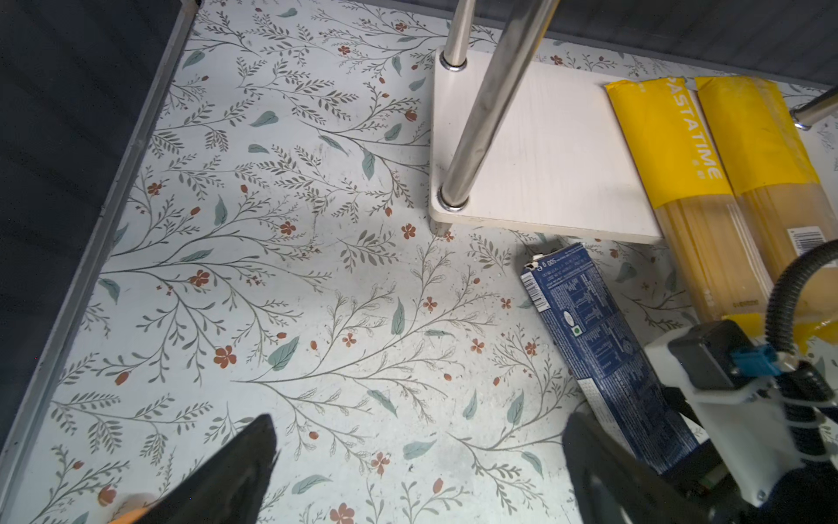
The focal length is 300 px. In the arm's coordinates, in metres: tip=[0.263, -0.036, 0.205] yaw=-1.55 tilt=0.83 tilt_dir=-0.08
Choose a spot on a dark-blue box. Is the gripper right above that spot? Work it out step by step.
Dark-blue box: pixel (603, 353)
Going straight down, the gripper lands at: (392, 398)
Error right in the image ≈ 0.200 m
Error up in the image ≈ 0.036 m
Image right, in the arm's axes = (cos(yaw), sin(yaw)) = (cos(-1.55), sin(-1.55)) = (0.021, -1.000)
Image up, in the arm's axes = (-sin(yaw), cos(yaw)) = (1.000, 0.021)
Move = error right × image right + error up × image up = 0.200 × (0.021, -1.000) + 0.036 × (1.000, 0.021) = (0.040, -0.199) m
Goal = tip + move = (0.263, -0.036) + (0.040, -0.199) = (0.303, -0.235) m
Length of the move = √(0.040² + (-0.199)²) = 0.203 m
Lined up (within 0.02 m)? 0.203 ≥ 0.02, so no
